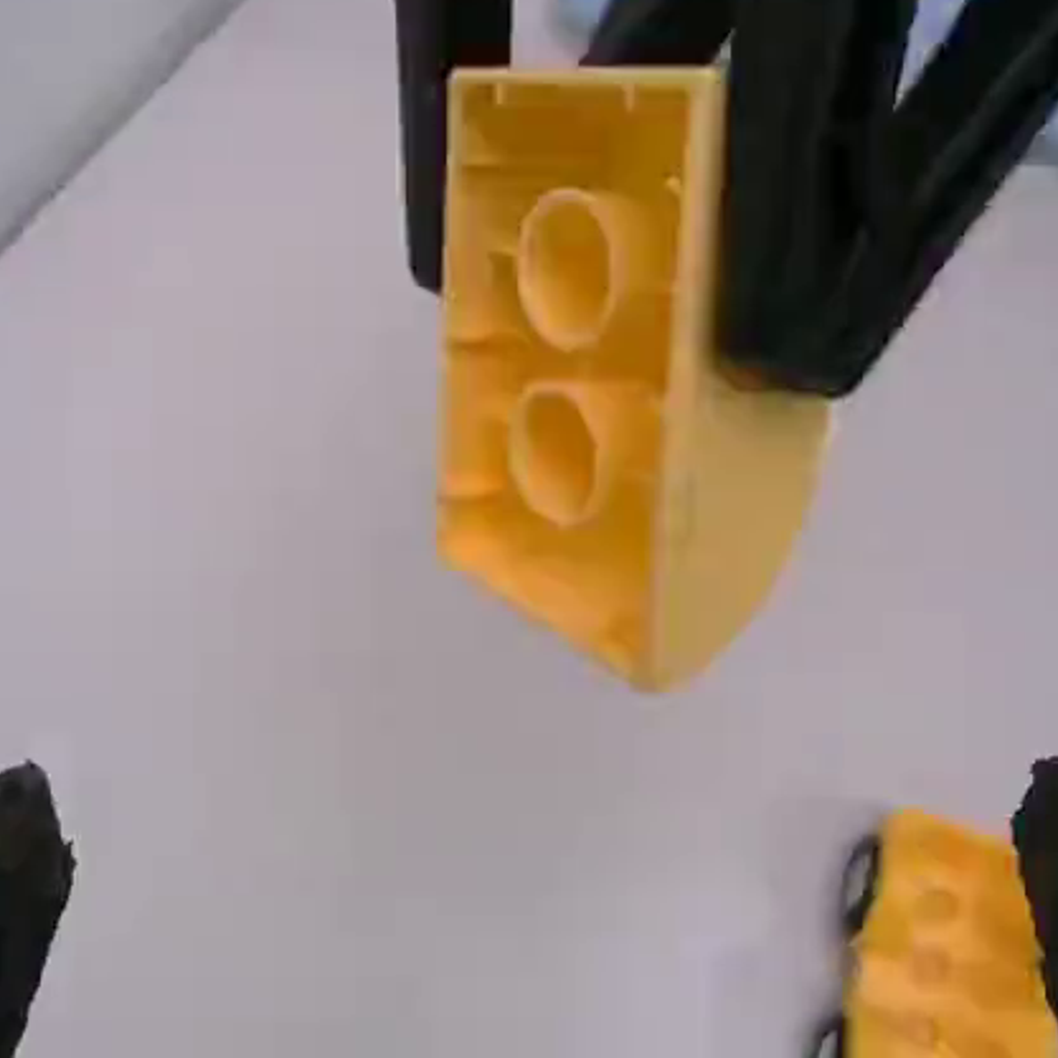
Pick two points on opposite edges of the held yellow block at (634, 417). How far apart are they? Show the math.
Actual span ~ 4.7 cm
Endpoints: (634, 69), (634, 686)
Span in the image = 686 - 69 = 617 px
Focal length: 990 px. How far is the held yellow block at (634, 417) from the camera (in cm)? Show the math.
Depth = focal length * actual span / span in the image = 990 * 4.7 / 617 = 7.5 cm
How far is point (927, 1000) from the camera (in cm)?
25.5
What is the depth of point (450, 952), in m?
0.28
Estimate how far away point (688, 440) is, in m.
0.07
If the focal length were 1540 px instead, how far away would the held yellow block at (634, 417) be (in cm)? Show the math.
Depth = focal length * actual span / span in the image = 1540 * 4.7 / 617 = 11.7 cm
